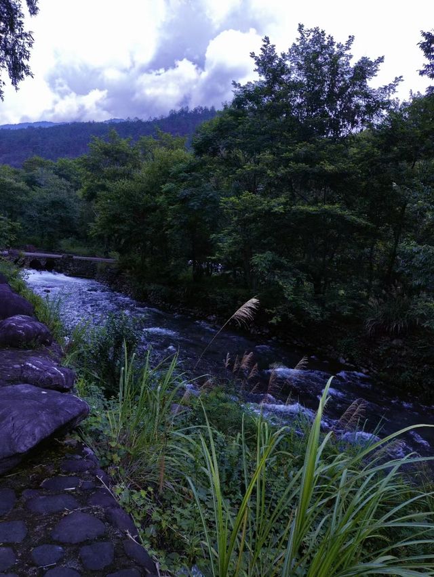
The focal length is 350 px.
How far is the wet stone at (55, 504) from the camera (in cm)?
180.3
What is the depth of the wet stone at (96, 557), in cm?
153.9
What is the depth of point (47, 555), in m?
1.495
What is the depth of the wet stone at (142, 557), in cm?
160.4
